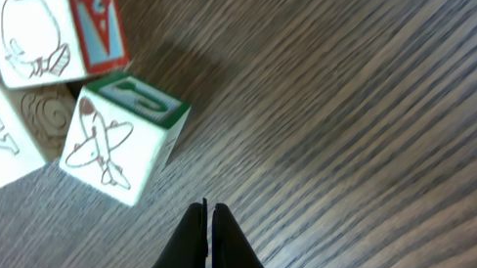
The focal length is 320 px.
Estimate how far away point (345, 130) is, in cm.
11.1
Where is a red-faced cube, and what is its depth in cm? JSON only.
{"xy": [57, 29], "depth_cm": 9.1}
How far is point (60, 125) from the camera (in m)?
0.115
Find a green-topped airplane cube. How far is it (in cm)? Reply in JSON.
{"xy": [123, 137], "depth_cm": 9.7}
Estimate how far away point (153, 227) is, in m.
0.139
